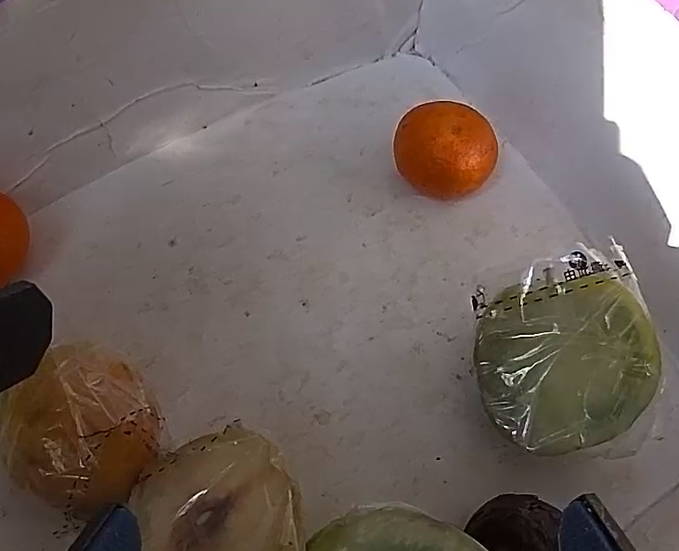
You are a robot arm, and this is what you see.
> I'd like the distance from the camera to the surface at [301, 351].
20.7 centimetres
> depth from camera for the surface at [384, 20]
26.0 centimetres
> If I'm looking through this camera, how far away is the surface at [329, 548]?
14.2 centimetres
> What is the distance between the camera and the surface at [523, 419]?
17.2 centimetres
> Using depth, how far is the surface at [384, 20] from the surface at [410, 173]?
8.9 centimetres
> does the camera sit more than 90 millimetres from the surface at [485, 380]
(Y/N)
Y
